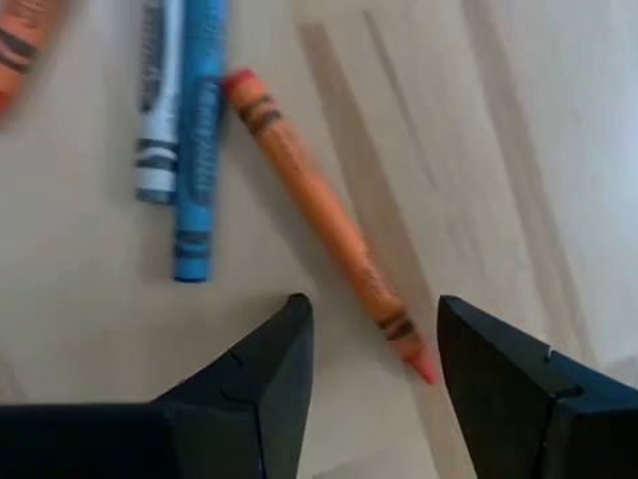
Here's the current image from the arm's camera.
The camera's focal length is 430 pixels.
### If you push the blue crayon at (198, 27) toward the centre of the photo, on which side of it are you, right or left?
left

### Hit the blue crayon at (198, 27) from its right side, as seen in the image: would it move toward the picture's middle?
no

